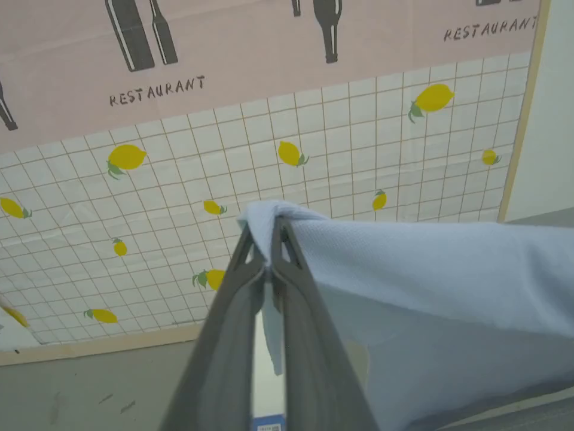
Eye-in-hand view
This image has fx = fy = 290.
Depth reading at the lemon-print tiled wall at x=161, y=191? 572 mm.
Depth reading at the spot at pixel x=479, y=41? 521 mm.
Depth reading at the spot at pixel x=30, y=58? 415 mm.
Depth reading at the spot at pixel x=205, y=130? 524 mm.
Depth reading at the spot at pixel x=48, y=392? 727 mm.
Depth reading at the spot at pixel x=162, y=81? 470 mm.
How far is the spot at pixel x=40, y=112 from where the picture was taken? 458 mm.
